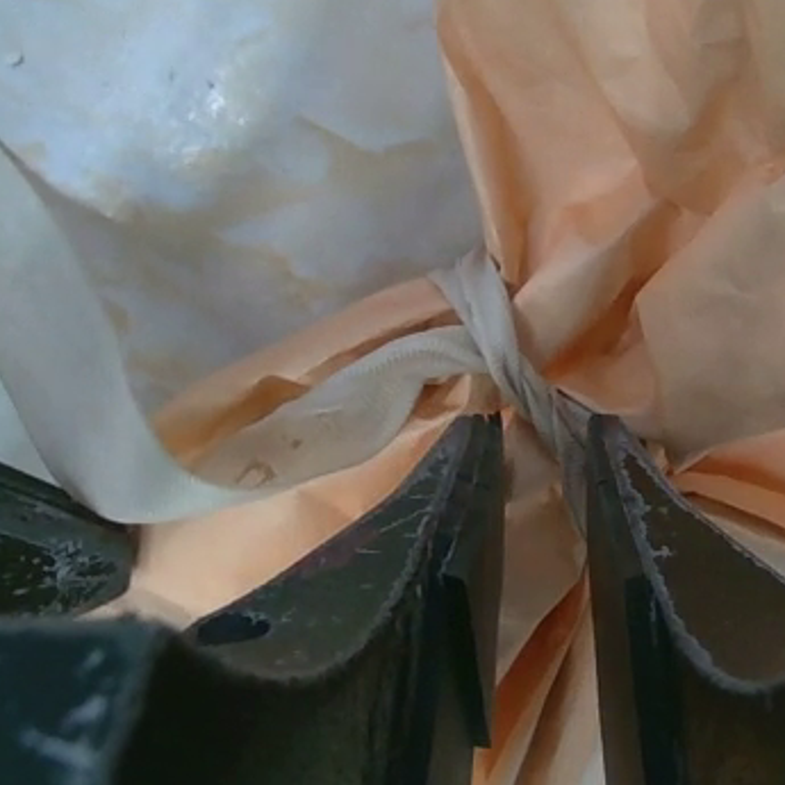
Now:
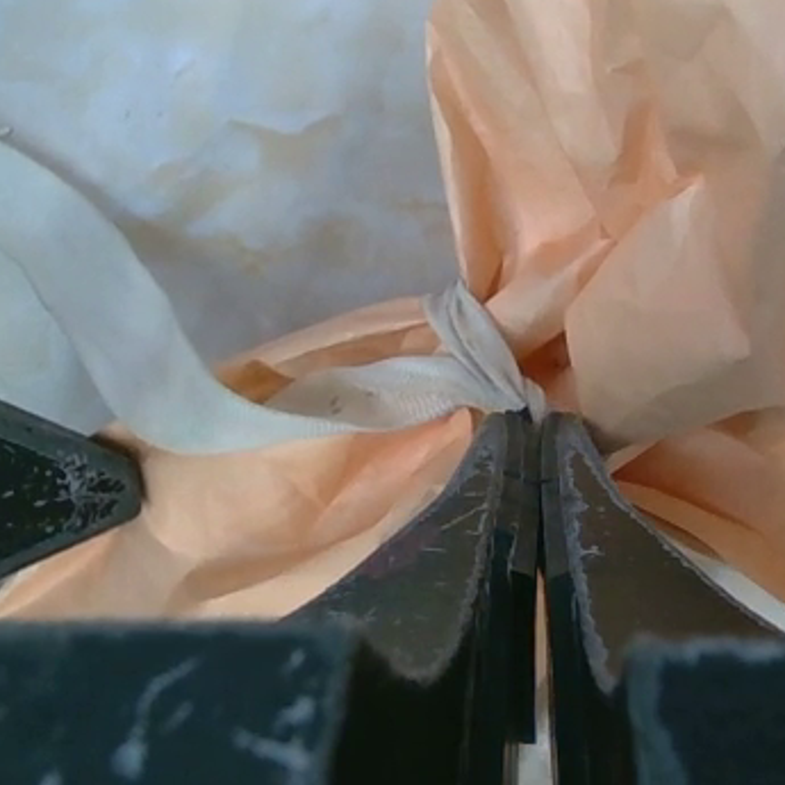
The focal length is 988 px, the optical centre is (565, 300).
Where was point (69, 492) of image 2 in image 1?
[55, 578]
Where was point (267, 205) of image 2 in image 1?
[325, 230]
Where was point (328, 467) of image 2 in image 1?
hidden
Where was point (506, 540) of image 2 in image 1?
on the gripper
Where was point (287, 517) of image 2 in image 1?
hidden
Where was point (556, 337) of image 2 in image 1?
moved
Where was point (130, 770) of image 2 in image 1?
on the gripper
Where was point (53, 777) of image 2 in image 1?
on the gripper
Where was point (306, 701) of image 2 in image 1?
on the gripper
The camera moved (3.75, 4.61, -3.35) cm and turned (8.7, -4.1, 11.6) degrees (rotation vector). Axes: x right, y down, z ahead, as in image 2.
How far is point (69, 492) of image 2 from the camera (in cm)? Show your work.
Same point in image 1: (55, 578)
Lens distortion: small
Corrected for the turn = (55, 578) rotated by (-8.7, 4.1, -11.6) degrees = (195, 831)
Shift in y = 831 - 492 = 339 px
Pixels from centre = 831 - 300 = 531 px
Depth = (focal length * move down - pixels from centre * move ahead) / shift = (988 * 4.61 - 531 * (-3.35)) / 339 = (4554.68 - (-1778.85)) / 339 = 6333.53 / 339 = 18.7 cm
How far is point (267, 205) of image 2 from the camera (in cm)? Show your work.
Same point in image 1: (325, 230)
Lens distortion: small
Corrected for the turn = (325, 230) rotated by (-8.7, 4.1, -11.6) degrees = (404, 421)
Shift in y = 421 - 205 = 216 px
Pixels from centre = 421 - 300 = 121 px
Depth = (focal length * move down - pixels from centre * move ahead) / shift = (988 * 4.61 - 121 * (-3.35)) / 216 = (4554.68 - (-405.35)) / 216 = 4960.03 / 216 = 23.0 cm
